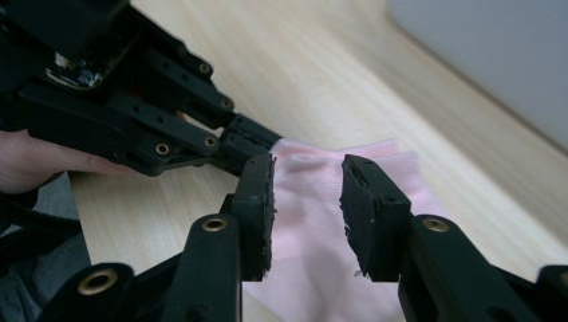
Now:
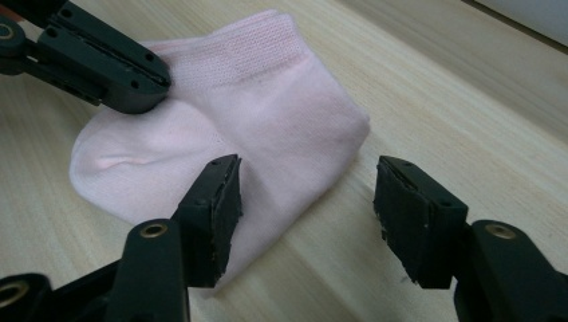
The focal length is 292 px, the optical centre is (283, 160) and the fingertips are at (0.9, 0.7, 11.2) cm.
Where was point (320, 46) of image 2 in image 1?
[430, 188]
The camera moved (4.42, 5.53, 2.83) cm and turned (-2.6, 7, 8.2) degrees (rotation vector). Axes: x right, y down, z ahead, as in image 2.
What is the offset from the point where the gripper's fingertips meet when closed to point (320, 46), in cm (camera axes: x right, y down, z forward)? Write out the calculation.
Same point in image 1: (430, 188)
Lens distortion: small
With the camera's turn undone = (430, 188) rotated by (2.6, -7, -8.2) degrees = (389, 156)
Shift in y = 156 - 46 = 110 px
Pixels from centre = 156 - 160 = -4 px
Depth = (focal length * move down - pixels from centre * move ahead) / shift = (292 * 5.53 - (-4) * 2.83) / 110 = (1614.76 - (-11.32)) / 110 = 1626.08 / 110 = 14.8 cm
Right of the camera = (x - centre x) * depth / focal length = (320 - 283) * 14.8 / 292 = 1.9 cm
Down from the camera = (y - centre y) * depth / focal length = (46 - 160) * 14.8 / 292 = -5.8 cm
Offset = (right, down, depth) - fingertips = (1.9, -5.8, 14.8) - (0.9, 0.7, 11.2) = (1.0, -6.5, 3.6) cm
Between the fingers? no
